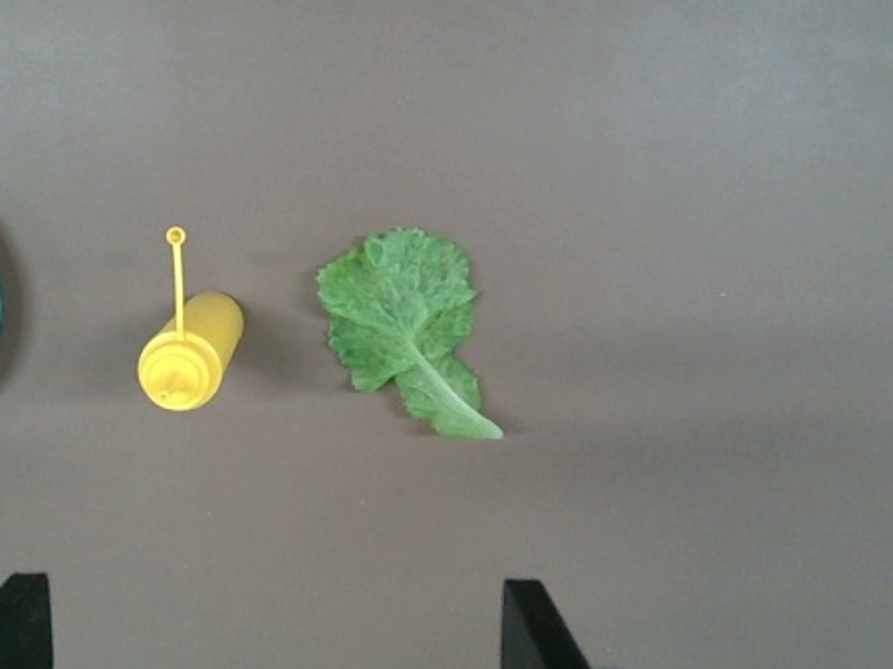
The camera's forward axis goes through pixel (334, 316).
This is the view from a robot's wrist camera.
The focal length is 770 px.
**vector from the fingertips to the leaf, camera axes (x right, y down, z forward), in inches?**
(2.2, -3.0, 15.3)

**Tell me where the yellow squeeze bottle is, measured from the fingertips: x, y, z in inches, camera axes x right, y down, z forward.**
(-2.8, -1.5, 10.2)

